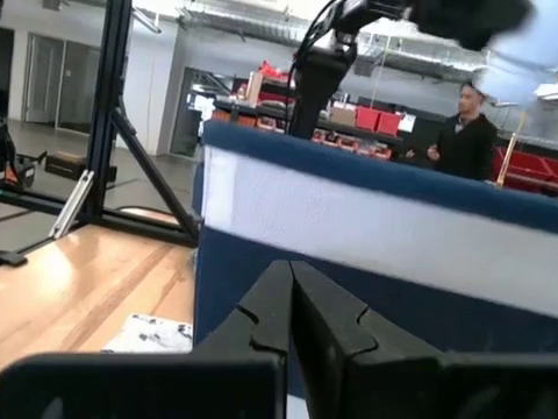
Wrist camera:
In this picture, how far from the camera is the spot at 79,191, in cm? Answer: 67.5 centimetres.
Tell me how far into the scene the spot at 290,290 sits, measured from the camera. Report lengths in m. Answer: Estimated at 0.084 metres.
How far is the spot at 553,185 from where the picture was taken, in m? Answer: About 3.629 metres from the camera.
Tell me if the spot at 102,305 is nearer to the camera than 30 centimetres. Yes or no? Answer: no
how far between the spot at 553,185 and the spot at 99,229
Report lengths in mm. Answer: roughly 4100 millimetres
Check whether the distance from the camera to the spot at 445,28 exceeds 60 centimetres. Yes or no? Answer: no
